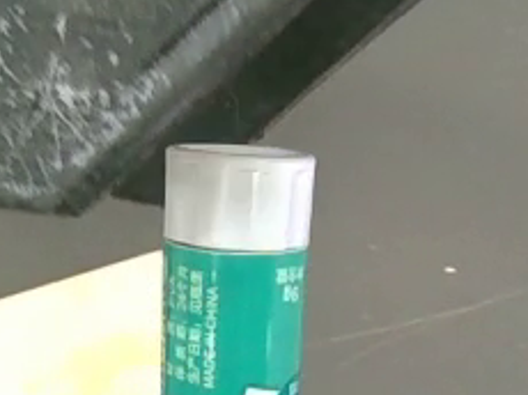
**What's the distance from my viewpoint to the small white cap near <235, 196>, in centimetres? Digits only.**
11.0

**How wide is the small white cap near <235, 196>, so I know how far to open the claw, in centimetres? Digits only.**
1.3

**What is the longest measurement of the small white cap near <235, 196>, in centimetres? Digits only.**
1.8

